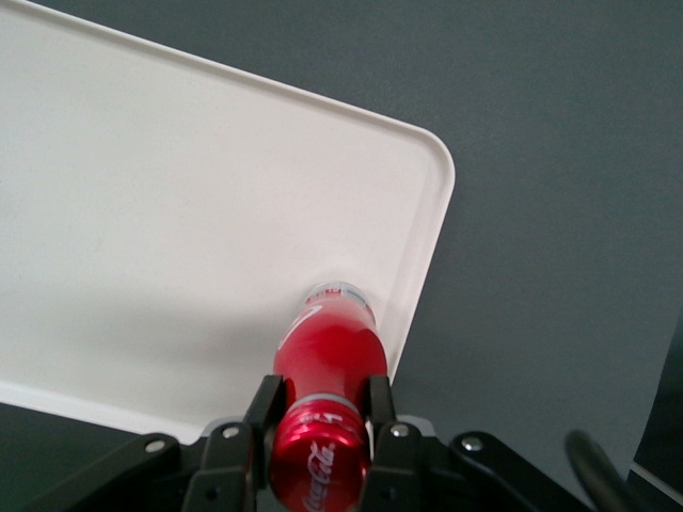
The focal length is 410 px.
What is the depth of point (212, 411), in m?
0.302
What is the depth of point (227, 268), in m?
0.293
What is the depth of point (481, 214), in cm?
30.5
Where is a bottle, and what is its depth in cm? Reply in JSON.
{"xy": [331, 351], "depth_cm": 15.8}
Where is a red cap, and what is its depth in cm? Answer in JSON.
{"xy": [321, 452], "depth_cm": 11.5}
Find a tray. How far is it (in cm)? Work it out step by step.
Location: (184, 191)
Edge pixels: (123, 428), (235, 69)
Apparent span = √((235 - 123)² + (428 - 69)²) = 376 px
True span ≈ 26.8 cm
Depth = focal length · true span / apparent span = 410 · 26.8 / 376 = 29.2 cm
